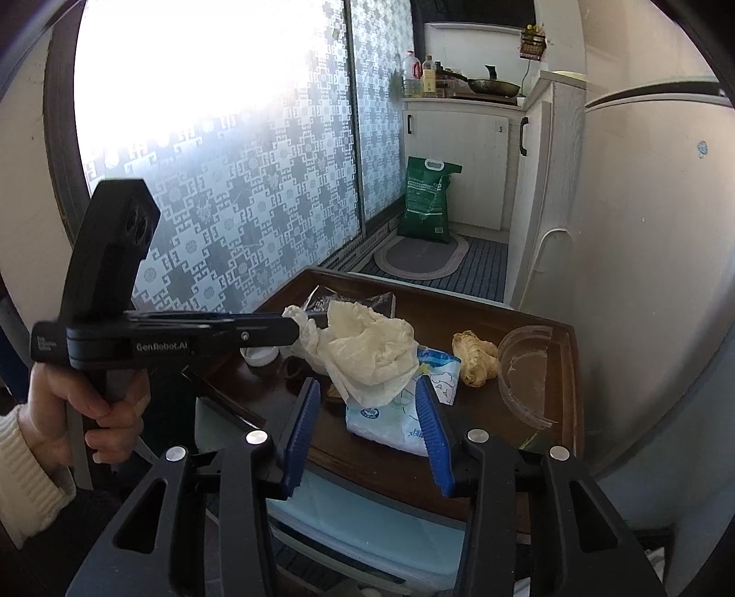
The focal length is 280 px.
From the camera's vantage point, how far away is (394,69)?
1.065 metres

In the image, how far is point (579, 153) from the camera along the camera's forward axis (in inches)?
12.93

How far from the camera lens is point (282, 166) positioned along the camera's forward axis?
0.659 metres

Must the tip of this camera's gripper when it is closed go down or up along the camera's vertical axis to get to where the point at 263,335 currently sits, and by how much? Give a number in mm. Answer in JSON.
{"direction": "up", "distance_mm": 20}

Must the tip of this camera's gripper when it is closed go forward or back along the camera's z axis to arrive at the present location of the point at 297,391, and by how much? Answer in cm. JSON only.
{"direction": "forward", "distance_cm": 5.9}

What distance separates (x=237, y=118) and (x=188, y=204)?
0.758 ft

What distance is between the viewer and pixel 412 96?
43.47 inches

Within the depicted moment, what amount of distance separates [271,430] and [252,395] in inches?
4.80

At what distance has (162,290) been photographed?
1.489ft

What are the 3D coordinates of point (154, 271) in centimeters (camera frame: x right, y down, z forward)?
(-40.9, -7.5, 42.8)

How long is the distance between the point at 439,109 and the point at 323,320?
1354 millimetres

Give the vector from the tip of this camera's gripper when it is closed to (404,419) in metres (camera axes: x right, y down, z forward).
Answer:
(0.020, 0.026, 0.021)

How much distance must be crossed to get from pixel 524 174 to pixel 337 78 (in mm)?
693

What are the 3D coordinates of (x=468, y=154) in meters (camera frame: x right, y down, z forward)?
(0.492, -0.751, 1.147)

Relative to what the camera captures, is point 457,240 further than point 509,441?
Yes

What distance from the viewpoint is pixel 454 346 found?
0.203 meters

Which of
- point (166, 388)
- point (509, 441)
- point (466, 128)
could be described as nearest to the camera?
point (509, 441)

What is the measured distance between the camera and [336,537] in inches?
4.72

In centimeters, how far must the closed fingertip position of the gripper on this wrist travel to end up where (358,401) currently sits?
2.9

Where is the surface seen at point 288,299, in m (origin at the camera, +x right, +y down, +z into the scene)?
(-0.078, -0.010, 0.274)

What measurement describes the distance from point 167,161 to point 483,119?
1.263 meters

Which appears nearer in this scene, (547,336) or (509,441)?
(509,441)

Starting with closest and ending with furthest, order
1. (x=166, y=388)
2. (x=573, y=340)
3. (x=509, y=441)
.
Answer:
(x=509, y=441), (x=573, y=340), (x=166, y=388)

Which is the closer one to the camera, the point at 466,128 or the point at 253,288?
the point at 253,288

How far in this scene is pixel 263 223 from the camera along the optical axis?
66.7 cm

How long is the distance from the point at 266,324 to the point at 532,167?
2.051ft

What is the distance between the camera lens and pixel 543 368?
0.184 meters
